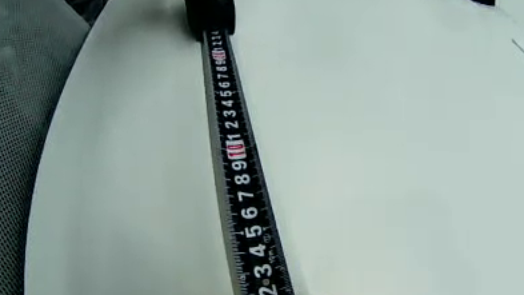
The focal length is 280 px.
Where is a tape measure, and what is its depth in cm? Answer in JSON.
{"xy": [255, 254], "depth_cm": 12.6}
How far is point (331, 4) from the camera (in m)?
0.28
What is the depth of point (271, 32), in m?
0.25
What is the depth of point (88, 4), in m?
1.07
